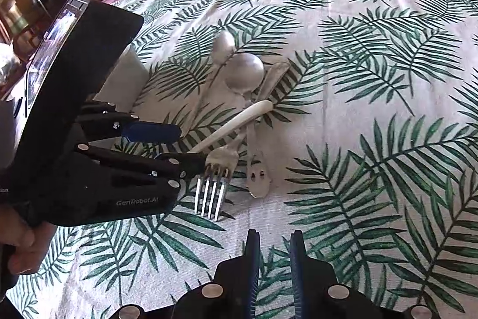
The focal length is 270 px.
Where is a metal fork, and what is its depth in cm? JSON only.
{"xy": [221, 161], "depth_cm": 20.3}
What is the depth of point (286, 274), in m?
0.169
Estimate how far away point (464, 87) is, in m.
0.215
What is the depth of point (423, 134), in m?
0.199
